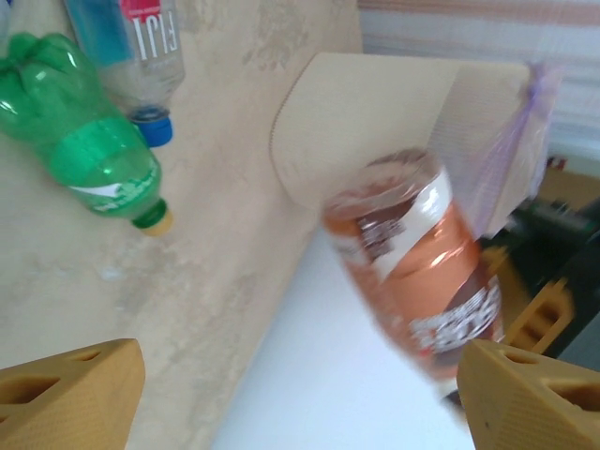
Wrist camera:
The estimated depth of the brown bottle at column 422, row 272 from the camera is 0.15 m.
Checking the bin at column 375, row 103 against point column 571, row 220, the one with less depth is point column 571, row 220.
The distance of point column 32, row 147 from the brown bottle at column 422, row 272 is about 0.22 m.
